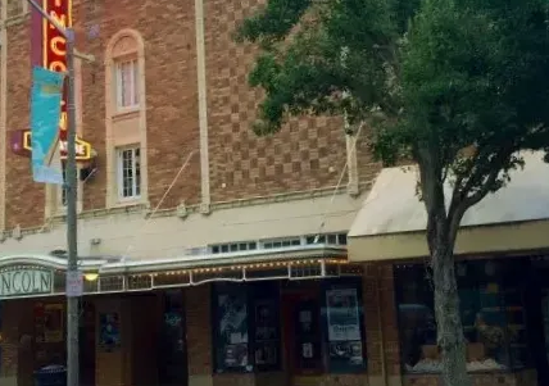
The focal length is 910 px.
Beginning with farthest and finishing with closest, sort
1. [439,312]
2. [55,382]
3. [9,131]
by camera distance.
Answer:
[9,131]
[55,382]
[439,312]

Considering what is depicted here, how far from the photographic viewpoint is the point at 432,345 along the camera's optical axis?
54.3 feet

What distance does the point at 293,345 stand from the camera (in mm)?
19178

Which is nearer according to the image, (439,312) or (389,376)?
(439,312)

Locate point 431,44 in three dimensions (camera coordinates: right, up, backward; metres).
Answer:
(2.00, 1.89, -11.52)

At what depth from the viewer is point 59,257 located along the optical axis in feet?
66.4

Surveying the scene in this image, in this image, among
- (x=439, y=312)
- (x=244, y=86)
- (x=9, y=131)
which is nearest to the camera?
(x=439, y=312)

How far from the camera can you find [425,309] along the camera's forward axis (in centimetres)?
1674

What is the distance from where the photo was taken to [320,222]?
696 inches

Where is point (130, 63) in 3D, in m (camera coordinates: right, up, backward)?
(-3.38, 3.03, -21.09)

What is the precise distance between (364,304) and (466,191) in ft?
17.2

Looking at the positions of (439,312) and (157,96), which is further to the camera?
(157,96)

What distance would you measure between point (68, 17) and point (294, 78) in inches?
386

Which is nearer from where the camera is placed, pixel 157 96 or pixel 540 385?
pixel 540 385

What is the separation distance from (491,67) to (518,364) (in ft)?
21.5

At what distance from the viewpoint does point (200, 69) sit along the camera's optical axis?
64.7 ft

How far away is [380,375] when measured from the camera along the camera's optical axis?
16895 mm

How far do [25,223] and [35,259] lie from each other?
388 cm

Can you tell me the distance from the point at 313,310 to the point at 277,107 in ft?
22.5

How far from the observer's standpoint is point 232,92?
63.2ft

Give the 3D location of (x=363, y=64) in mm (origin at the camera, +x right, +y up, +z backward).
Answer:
(1268, 1827, -12889)

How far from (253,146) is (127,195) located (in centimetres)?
372

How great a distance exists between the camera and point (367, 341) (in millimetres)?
17106
